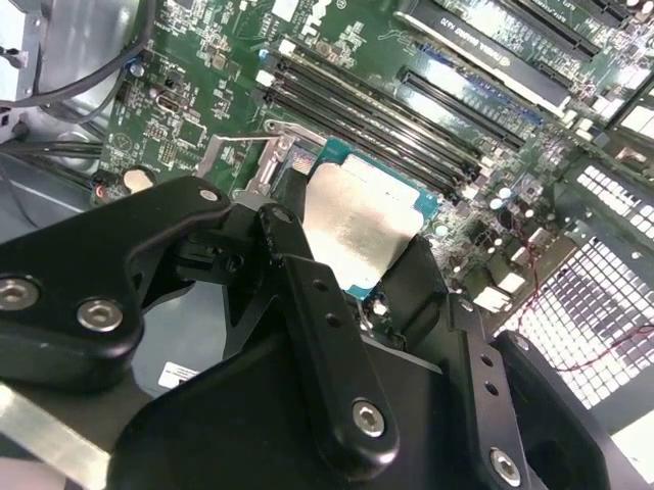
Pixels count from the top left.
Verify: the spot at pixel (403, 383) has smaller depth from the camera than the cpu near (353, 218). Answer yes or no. Yes.
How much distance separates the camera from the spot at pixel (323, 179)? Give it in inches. The spot at pixel (323, 179) sits about 5.3 in away.
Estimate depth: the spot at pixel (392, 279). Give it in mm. That's 148 mm.
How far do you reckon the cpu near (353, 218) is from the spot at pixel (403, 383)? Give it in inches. Estimated: 2.7 in.
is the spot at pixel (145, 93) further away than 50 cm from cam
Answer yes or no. No.
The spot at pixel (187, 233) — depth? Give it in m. Looks like 0.094 m.
